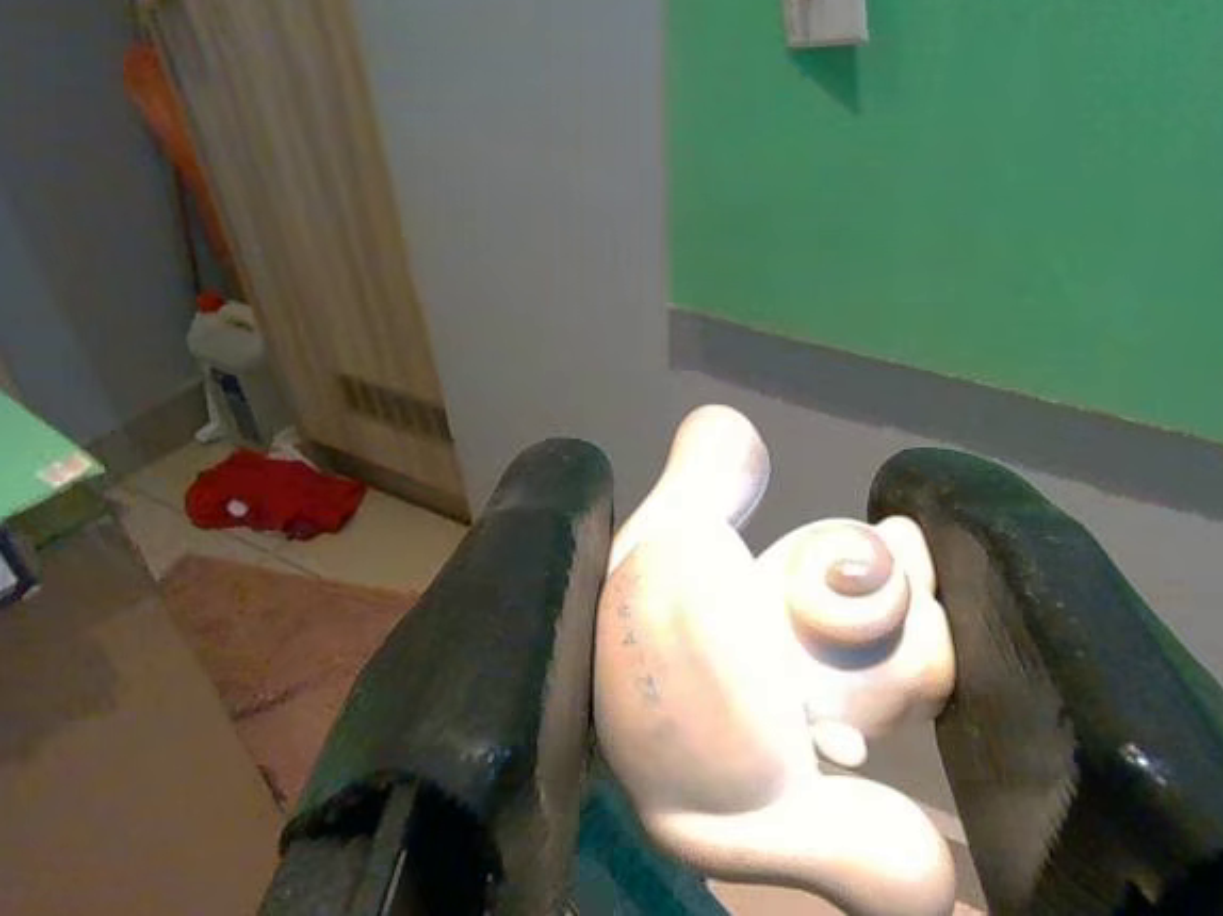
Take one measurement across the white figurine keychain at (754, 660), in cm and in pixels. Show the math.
Physical size ~ 3.3 cm
Edge pixels: (597, 660), (953, 660)
Apparent size = 953 - 597 = 356 px
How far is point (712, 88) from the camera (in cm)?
51.1
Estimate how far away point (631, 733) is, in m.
0.072
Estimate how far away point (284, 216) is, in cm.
102.0
